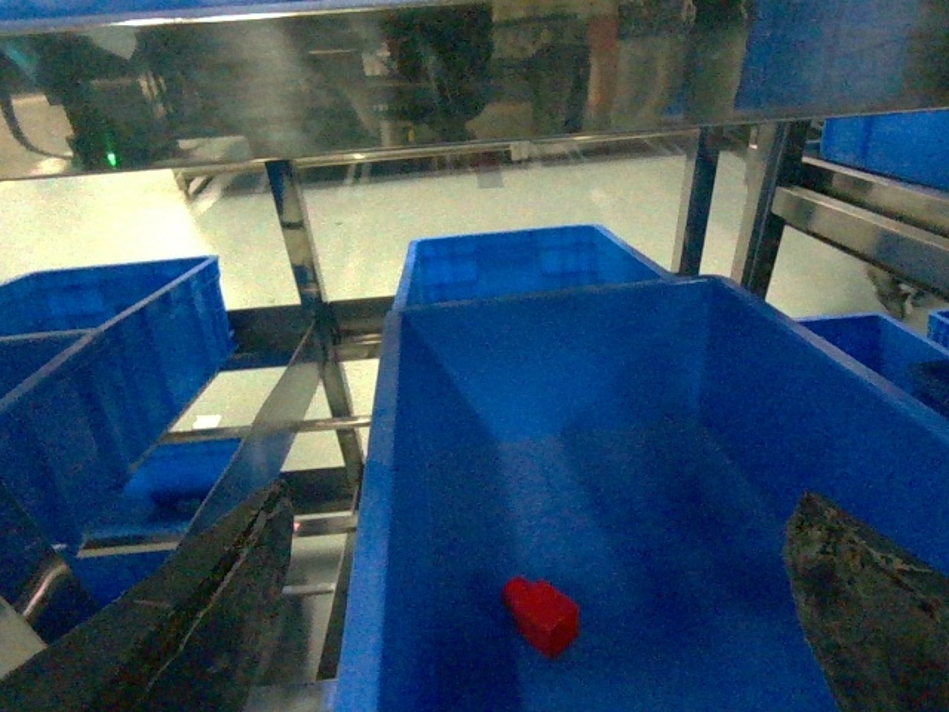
Query: Let me know whether the red block at (x=541, y=611) exceeds 2.9cm in width.
Result: Yes
Query: What is the real-world size of the red block at (x=541, y=611) at its longest?
Result: 6.2cm
Query: How far from the camera would you say the deep blue bin at (x=712, y=386) is?
Result: 63.4cm
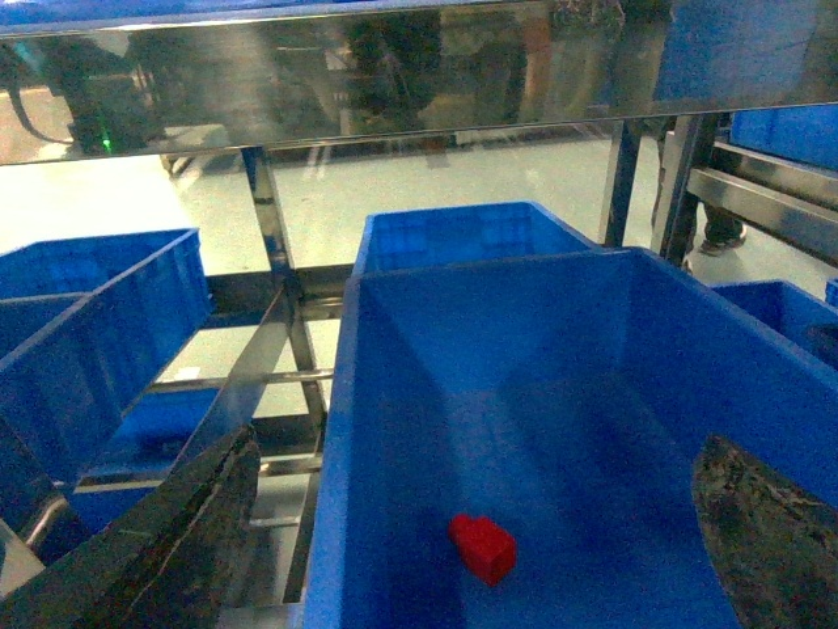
Query: How far from the camera would you say the red block at (x=483, y=547) is?
Result: 41.2cm
